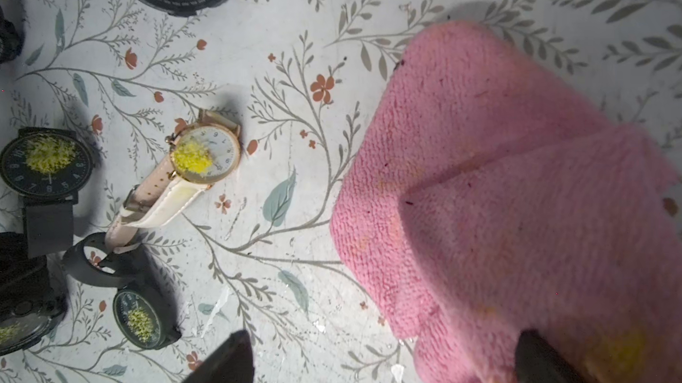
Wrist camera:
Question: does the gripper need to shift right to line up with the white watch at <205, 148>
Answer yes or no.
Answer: no

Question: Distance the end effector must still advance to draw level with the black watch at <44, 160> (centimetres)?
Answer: 11.2 cm

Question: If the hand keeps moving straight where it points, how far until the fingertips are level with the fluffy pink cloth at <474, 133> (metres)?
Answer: 0.055 m

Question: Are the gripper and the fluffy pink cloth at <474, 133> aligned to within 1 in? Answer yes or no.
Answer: no

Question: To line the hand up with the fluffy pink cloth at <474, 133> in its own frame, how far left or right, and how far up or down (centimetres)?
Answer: right: 3.2 cm; up: 4.4 cm

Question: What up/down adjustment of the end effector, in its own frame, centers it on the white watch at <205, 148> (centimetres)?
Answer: up: 2.4 cm

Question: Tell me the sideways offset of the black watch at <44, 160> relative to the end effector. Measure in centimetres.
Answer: left: 21.3 cm

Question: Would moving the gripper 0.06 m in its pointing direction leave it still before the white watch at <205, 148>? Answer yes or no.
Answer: yes

